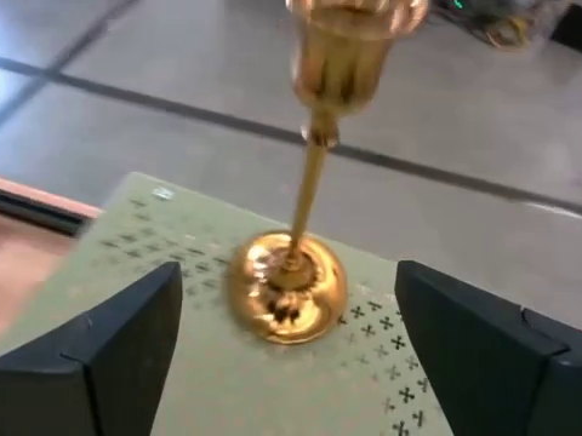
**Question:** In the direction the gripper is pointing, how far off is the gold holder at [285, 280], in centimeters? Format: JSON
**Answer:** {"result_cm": 8.6}

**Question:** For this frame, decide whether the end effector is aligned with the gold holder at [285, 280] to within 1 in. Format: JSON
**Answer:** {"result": false}

